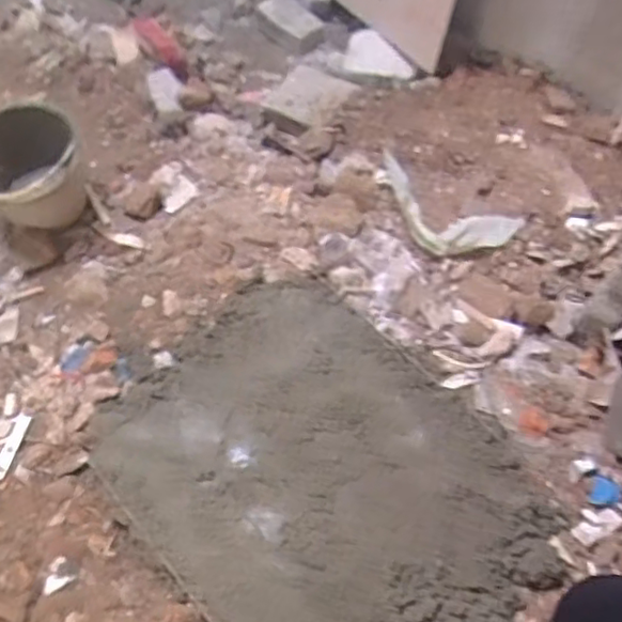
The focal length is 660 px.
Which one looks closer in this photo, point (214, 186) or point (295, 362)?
point (295, 362)

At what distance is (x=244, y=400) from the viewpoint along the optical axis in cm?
132.8

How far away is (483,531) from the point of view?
46.90 inches

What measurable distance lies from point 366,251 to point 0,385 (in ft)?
2.820

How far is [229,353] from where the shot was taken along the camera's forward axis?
139.0 cm

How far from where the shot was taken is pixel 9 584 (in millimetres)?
1149

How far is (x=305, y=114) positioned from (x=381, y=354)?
3.116 ft

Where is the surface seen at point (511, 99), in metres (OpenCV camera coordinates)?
(0.527, -0.557, 1.808)

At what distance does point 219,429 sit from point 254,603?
0.327 m

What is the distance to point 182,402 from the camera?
4.299 ft

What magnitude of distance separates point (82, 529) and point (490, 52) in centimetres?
172.2

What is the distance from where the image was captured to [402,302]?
4.947ft

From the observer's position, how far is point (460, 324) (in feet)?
4.844

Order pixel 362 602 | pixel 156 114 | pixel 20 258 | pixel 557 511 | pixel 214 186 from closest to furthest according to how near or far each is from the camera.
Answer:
pixel 362 602
pixel 557 511
pixel 20 258
pixel 214 186
pixel 156 114

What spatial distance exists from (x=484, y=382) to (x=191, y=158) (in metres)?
0.967

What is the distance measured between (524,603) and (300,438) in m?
0.479

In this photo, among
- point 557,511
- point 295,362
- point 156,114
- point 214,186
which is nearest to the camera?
point 557,511

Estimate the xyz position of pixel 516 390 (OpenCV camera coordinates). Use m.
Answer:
(0.415, 0.162, 1.365)

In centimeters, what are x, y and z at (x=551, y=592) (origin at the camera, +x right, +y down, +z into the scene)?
(41.1, 48.2, 114.2)

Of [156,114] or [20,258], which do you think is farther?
[156,114]

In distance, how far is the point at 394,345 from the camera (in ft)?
4.731

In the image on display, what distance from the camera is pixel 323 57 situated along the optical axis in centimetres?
211.3

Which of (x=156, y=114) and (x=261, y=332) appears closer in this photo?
(x=261, y=332)
